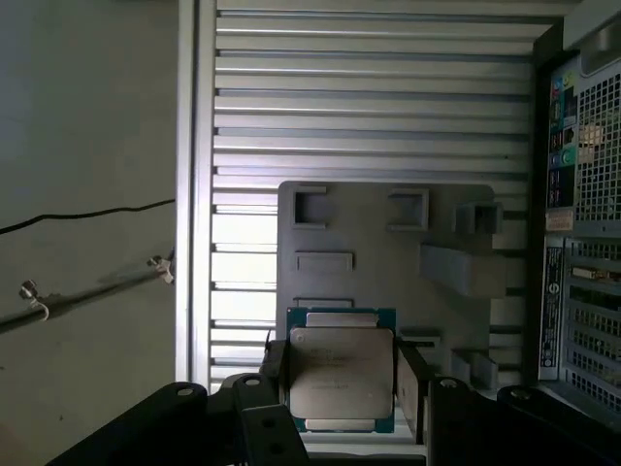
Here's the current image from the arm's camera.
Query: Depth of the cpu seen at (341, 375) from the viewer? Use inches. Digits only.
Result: 6.2
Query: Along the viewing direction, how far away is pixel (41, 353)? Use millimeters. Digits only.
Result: 1240
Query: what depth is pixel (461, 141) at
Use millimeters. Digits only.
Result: 389
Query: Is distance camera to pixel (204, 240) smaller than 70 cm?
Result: yes
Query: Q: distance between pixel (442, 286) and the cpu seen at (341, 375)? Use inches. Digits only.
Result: 10.3
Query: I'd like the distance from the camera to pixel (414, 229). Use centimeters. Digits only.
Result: 34.8
